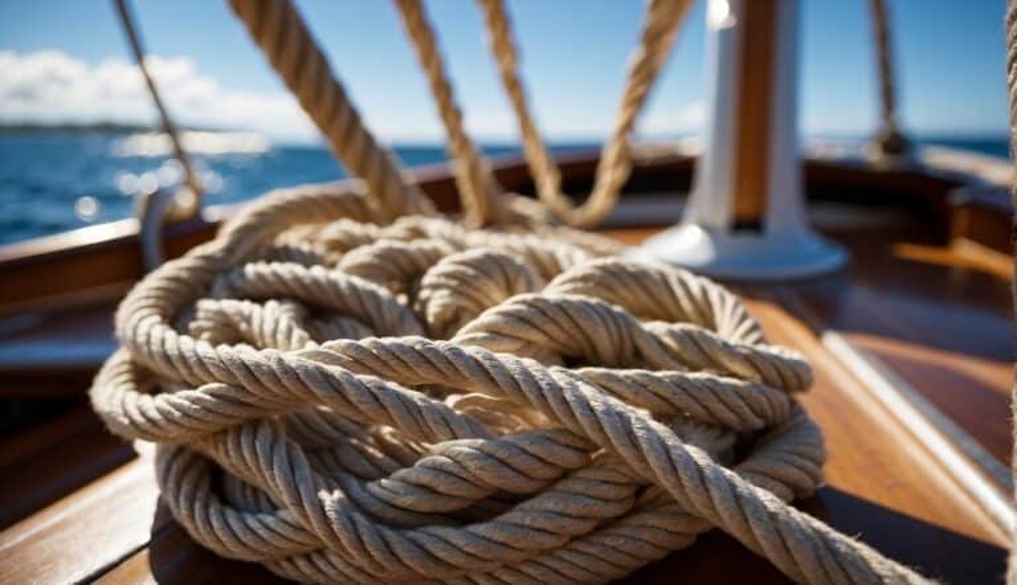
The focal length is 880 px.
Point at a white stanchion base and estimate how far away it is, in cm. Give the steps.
Pixel: (743, 253)
Edge pixels: (634, 248), (846, 258)
Size in the image = √((846 − 634)² + (258 − 248)²) = 212 px
True size ≈ 22.0 cm
Depth = focal length × true size ÷ size in the image = 880 × 22.0 ÷ 212 = 91.3 cm
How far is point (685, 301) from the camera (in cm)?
49.5
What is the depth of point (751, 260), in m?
0.900
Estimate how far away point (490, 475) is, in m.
0.390
